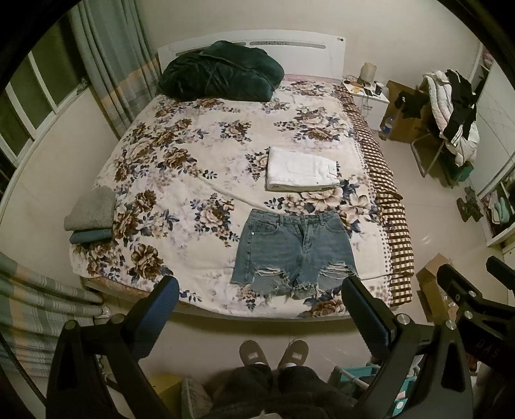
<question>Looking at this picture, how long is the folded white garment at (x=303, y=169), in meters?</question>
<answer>0.331 m end to end.</answer>
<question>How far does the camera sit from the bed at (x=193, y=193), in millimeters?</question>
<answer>About 871 mm from the camera.</answer>
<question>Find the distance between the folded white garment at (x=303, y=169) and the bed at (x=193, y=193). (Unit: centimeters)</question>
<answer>Close to 51.4 cm.</answer>
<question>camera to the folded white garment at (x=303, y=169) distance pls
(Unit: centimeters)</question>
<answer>Maybe 87.0 cm.</answer>
